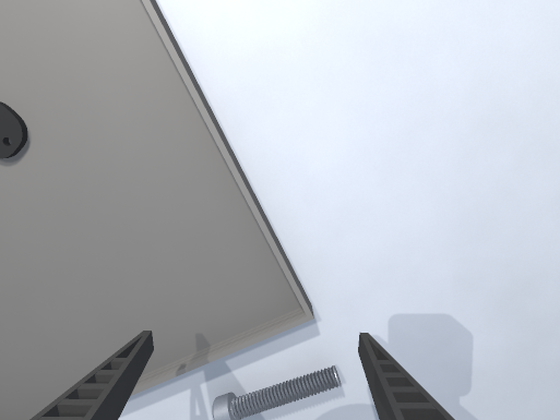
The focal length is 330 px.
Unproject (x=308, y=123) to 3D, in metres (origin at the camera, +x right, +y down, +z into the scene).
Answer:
(0.013, -0.041, 0.161)

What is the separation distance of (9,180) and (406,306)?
0.216 metres

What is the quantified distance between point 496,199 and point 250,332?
0.478ft

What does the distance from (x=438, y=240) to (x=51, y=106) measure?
7.91 inches

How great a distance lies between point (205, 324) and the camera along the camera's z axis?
0.182 m

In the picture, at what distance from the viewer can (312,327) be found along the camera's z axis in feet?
0.611

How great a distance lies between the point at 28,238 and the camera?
0.559 feet

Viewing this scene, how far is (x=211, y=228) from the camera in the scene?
0.169m

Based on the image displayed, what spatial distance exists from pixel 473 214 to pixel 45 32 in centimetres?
21.9

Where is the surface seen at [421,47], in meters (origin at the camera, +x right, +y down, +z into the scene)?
(0.064, -0.073, 0.153)

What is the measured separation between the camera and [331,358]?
191 millimetres

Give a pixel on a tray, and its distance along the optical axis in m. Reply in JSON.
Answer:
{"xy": [81, 196], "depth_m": 0.165}

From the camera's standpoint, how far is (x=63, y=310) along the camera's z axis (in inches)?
7.09

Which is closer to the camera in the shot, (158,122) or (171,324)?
(158,122)

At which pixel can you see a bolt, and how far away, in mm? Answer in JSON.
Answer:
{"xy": [271, 397], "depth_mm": 182}

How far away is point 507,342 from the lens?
189 millimetres

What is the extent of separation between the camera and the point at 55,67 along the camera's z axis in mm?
152
